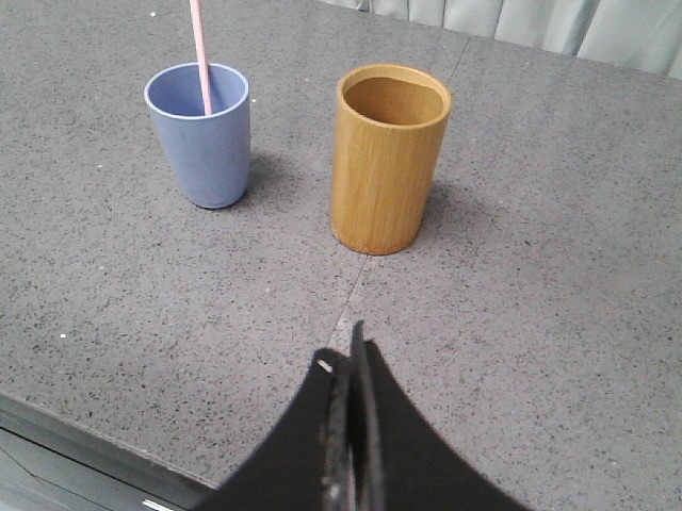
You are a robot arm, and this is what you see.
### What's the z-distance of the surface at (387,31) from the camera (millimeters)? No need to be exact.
712

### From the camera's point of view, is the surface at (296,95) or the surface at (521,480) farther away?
surface at (296,95)

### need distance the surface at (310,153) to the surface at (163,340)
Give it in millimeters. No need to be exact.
240

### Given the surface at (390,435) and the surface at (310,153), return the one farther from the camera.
surface at (310,153)

